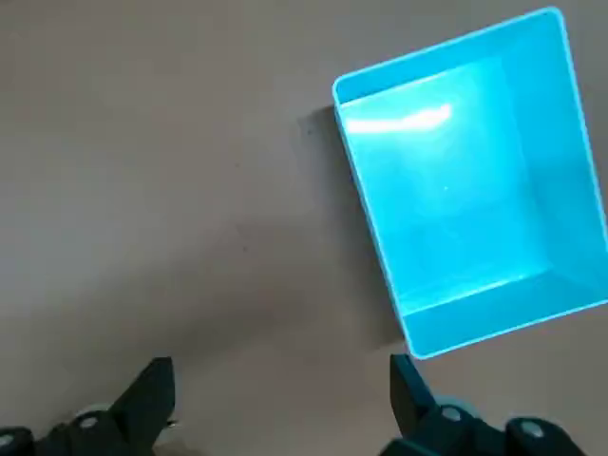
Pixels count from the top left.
Check the distance from my fingertips to the blue box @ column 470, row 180. (in centimetres) Just the number.
41.4
